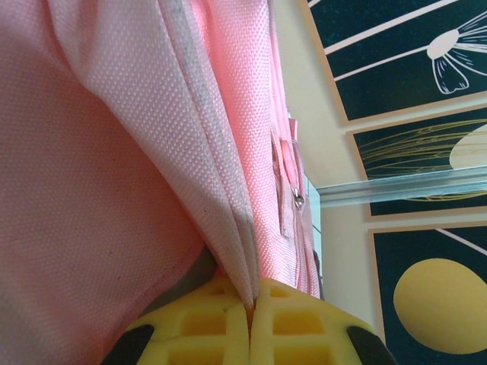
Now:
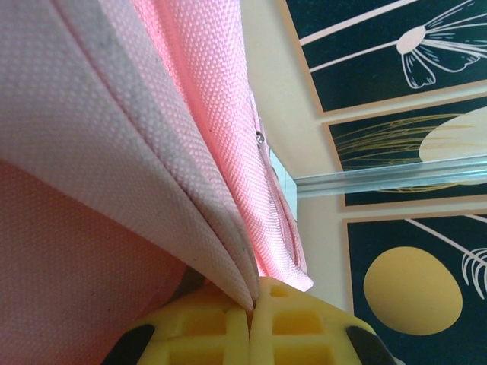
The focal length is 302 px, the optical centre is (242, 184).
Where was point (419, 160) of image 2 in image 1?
[449, 168]
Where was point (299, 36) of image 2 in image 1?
[324, 46]
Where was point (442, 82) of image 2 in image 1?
[476, 86]
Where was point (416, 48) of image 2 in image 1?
[448, 52]
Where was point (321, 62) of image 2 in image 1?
[346, 71]
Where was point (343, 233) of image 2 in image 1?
[369, 243]
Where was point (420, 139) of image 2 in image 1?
[451, 146]
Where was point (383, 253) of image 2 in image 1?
[414, 265]
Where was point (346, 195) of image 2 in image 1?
[372, 204]
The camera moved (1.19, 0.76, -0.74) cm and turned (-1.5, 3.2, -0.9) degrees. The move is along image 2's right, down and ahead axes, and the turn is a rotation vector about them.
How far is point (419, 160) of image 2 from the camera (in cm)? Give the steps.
Match in image 1: (449, 168)
Lens distortion: small
Without the rotation = (449, 168) rotated by (1.5, -3.2, 0.9) degrees = (426, 164)
Shift in x = 426 - 419 = 7 px, too small to triangulate
Depth by eye ≈ 67.0 cm
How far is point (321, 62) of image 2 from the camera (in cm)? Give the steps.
Match in image 1: (346, 71)
Lens distortion: small
Without the rotation = (346, 71) rotated by (1.5, -3.2, 0.9) degrees = (330, 65)
Shift in x = 330 - 321 = 9 px, too small to triangulate
Depth by eye ≈ 43.4 cm
